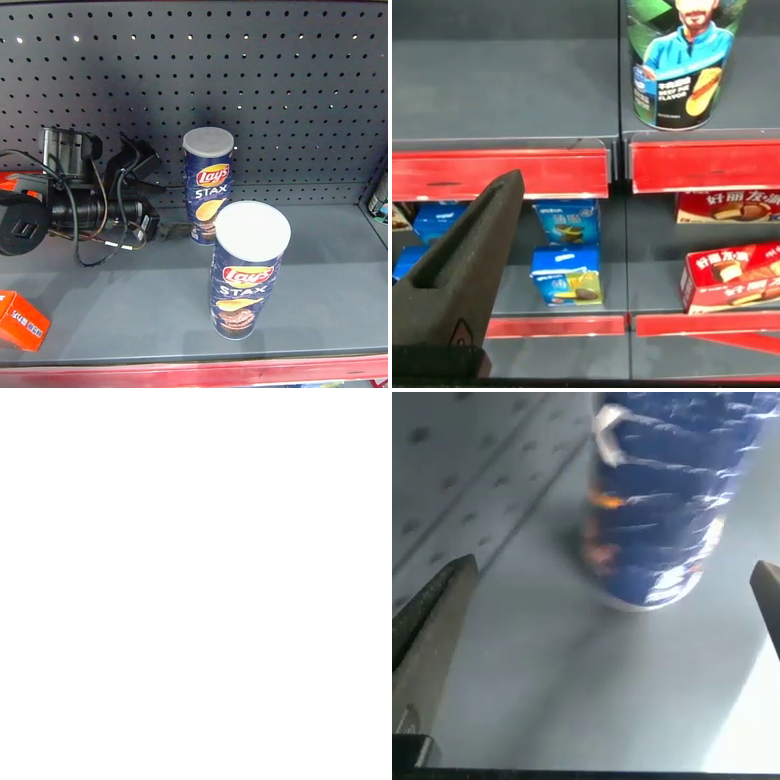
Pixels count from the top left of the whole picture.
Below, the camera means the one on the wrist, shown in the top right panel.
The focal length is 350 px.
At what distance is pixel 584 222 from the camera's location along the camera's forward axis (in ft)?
2.030

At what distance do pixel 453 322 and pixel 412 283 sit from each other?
0.013 meters

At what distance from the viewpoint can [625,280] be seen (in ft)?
2.124

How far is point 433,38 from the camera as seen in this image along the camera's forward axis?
0.364 meters

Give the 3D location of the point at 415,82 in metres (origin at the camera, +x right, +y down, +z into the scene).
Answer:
(-0.144, -0.096, 0.323)

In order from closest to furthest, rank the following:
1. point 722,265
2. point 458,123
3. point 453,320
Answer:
1. point 453,320
2. point 458,123
3. point 722,265

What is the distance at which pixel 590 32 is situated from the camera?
0.342m

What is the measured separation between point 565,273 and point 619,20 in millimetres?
354

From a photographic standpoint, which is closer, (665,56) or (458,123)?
(665,56)

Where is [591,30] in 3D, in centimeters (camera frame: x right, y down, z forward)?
(0.7, -15.9, 34.4)

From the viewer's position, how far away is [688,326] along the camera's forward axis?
605 millimetres

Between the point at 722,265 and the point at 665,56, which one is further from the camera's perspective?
the point at 722,265

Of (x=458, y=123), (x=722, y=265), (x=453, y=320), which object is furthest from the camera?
(x=722, y=265)

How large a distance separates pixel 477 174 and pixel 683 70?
178 mm

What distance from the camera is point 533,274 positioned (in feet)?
1.778

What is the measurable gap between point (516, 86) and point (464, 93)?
0.139 feet

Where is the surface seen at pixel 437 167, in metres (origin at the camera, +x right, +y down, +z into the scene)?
(-0.114, -0.021, 0.293)

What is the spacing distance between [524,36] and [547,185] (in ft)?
0.515

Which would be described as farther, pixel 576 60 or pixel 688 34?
pixel 576 60

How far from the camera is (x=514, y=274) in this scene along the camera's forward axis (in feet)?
2.198

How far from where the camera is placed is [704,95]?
25.3cm

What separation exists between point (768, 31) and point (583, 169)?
0.245 meters

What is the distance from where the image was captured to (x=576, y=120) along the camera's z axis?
279 millimetres
